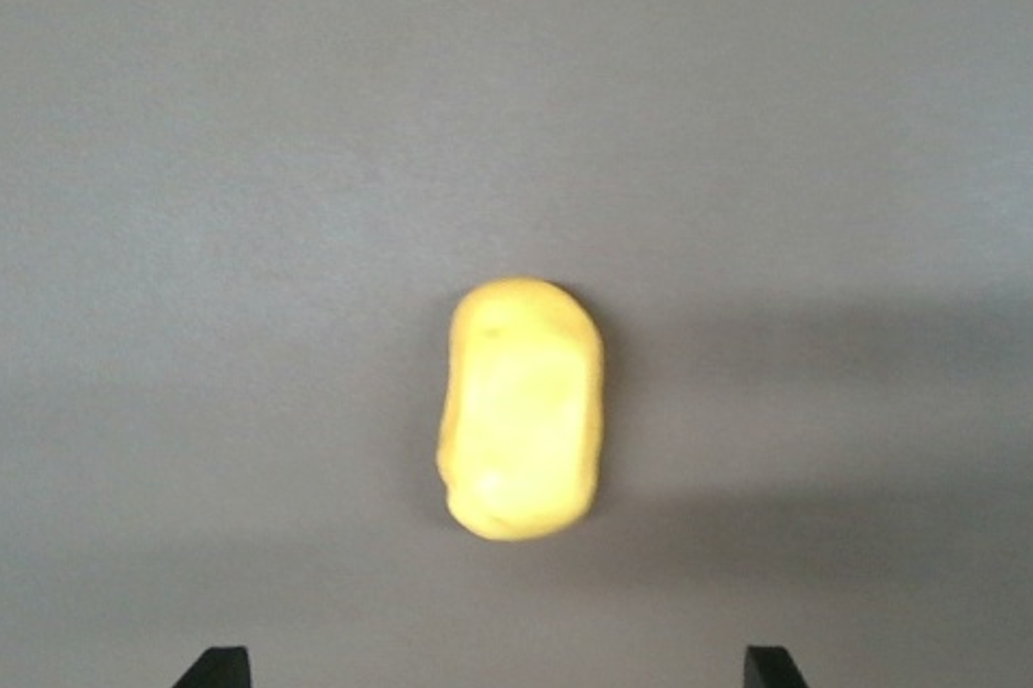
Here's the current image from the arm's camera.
width (the potato): 2 in
longest side of the potato: 4 in
estimated depth of the potato: 11 in
